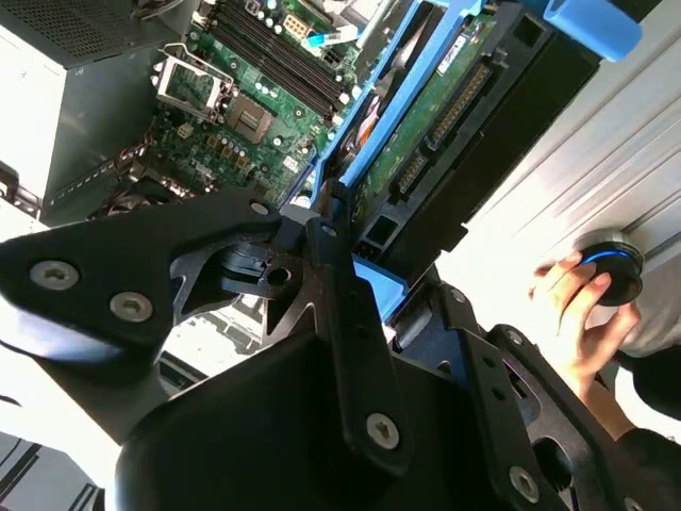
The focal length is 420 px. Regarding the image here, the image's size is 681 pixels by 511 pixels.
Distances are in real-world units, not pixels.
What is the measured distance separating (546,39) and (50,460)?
5.087 feet

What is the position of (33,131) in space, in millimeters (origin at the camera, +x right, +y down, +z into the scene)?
(-233, -93, 318)

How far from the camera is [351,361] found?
75 millimetres

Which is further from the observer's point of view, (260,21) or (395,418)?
(260,21)

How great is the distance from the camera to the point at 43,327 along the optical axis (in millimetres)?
60

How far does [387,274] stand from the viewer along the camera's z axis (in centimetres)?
12.9

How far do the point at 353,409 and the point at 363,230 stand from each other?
7.0 centimetres

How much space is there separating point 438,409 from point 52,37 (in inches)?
14.04

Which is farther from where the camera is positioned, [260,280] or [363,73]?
[363,73]

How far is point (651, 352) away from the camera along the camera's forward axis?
2.395ft

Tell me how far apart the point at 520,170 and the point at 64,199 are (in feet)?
1.43

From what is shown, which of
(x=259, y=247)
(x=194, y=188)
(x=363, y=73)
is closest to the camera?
(x=259, y=247)

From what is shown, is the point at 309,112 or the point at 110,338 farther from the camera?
the point at 309,112

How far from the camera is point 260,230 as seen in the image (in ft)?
0.36

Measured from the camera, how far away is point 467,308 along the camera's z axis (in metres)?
0.13

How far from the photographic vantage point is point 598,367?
1.466 ft

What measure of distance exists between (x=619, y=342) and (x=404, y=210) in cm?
42.5

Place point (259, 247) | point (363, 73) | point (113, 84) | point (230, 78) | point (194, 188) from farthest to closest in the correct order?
point (194, 188)
point (230, 78)
point (113, 84)
point (363, 73)
point (259, 247)

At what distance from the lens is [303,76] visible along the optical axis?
1.257 feet

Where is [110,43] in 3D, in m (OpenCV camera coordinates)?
(-0.181, -0.166, 0.329)

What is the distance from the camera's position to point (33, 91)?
0.30 m

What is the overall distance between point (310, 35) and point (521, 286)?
35.0cm

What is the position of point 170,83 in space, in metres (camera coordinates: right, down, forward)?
(-0.163, -0.164, 0.403)
